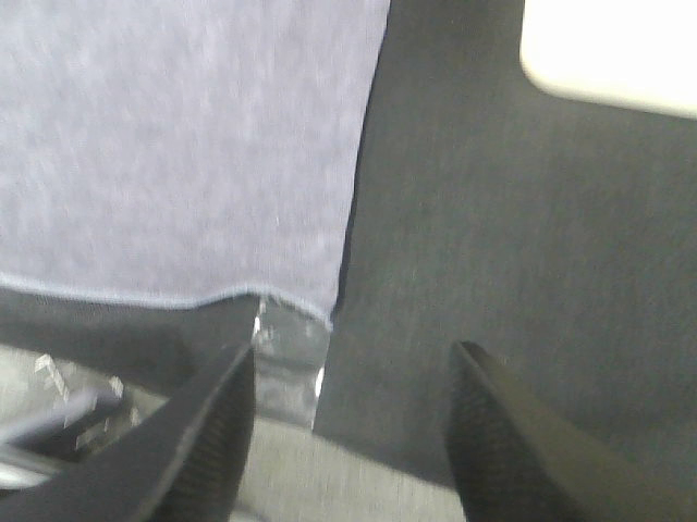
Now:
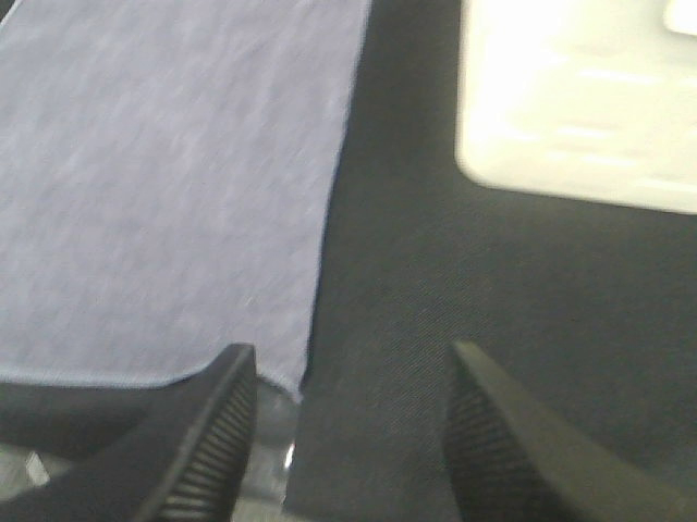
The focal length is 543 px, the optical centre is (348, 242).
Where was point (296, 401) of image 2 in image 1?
[327, 329]
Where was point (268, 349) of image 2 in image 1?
[296, 274]
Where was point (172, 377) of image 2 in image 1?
[199, 299]
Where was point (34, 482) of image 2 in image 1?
[66, 396]
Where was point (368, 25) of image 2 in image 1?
out of view
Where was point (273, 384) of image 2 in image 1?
[304, 311]
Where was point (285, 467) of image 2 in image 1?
[315, 394]
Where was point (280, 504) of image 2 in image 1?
[309, 430]
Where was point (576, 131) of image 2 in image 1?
[672, 31]
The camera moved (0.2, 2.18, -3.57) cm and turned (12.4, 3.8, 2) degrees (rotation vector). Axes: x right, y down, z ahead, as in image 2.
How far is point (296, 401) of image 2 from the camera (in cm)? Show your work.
Match in image 1: (327, 329)
Lens distortion: small
Corrected for the turn = (327, 329) rotated by (-12.4, -3.8, -2) degrees = (294, 458)
Disparity in y = 458 − 401 = 57 px
Pixels from centre = 458 − 242 = 216 px
Depth = (focal length × move down − pixels from centre × move ahead) ÷ disparity = (543 × 2.18 − 216 × (-3.57)) ÷ 57 = (1183.74 − (-771.12)) ÷ 57 = 1954.86 ÷ 57 = 34.3 cm
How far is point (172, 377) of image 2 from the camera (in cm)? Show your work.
Match in image 1: (199, 299)
Lens distortion: small
Corrected for the turn = (199, 299) rotated by (-12.4, -3.8, -2) degrees = (155, 432)
Disparity in y = 432 − 377 = 55 px
Pixels from centre = 432 − 242 = 190 px
Depth = (focal length × move down − pixels from centre × move ahead) ÷ disparity = (543 × 2.18 − 190 × (-3.57)) ÷ 55 = (1183.74 − (-678.3)) ÷ 55 = 1862.04 ÷ 55 = 33.9 cm
